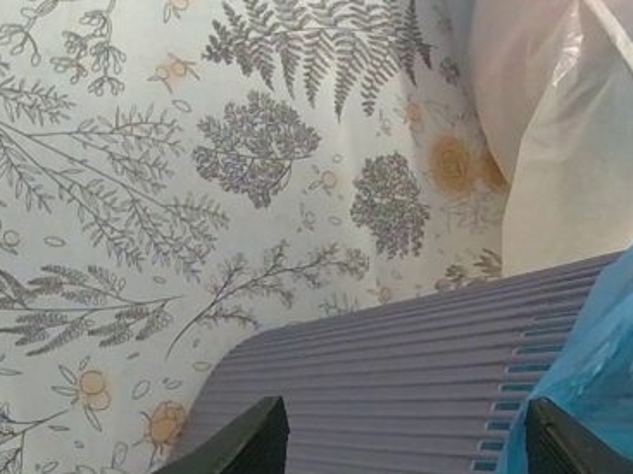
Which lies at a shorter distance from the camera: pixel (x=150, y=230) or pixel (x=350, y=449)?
pixel (x=350, y=449)
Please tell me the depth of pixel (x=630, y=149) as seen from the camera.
358 mm
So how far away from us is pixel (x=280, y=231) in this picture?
390 mm
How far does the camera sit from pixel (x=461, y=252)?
464 mm
